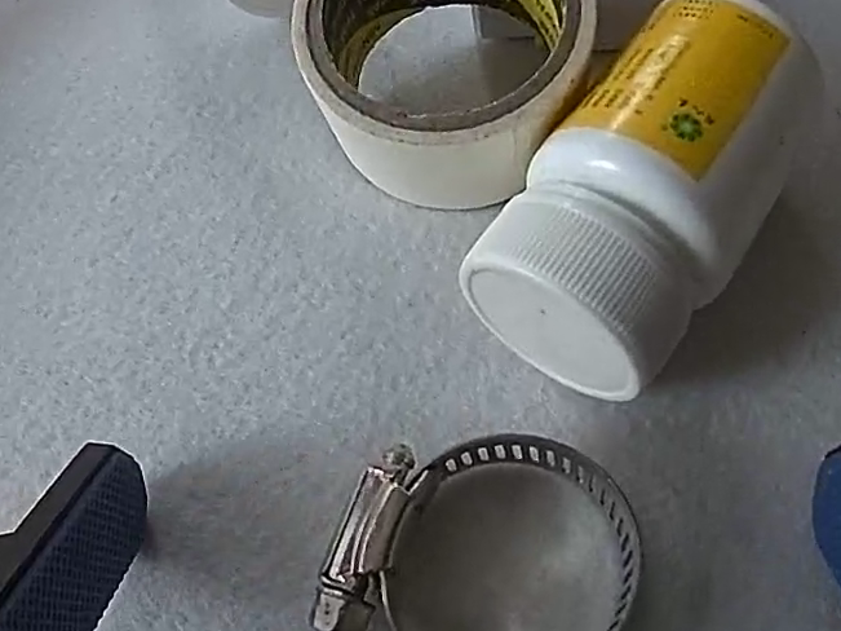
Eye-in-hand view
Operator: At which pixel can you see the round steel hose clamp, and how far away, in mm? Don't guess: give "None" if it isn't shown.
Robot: (x=488, y=560), 104 mm
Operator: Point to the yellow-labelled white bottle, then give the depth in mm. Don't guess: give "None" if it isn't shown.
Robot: (x=646, y=185), 102 mm
